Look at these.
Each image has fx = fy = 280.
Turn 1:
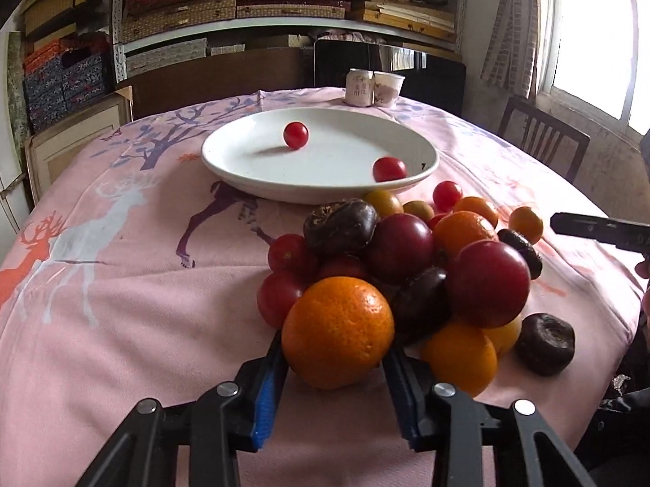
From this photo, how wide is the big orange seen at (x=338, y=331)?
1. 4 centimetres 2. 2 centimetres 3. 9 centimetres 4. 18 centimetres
1

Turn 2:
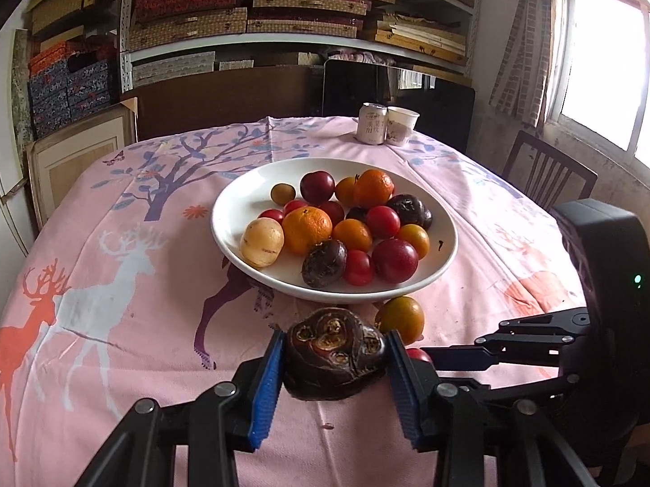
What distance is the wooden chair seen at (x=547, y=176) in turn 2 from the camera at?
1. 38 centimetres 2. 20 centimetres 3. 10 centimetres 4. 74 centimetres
4

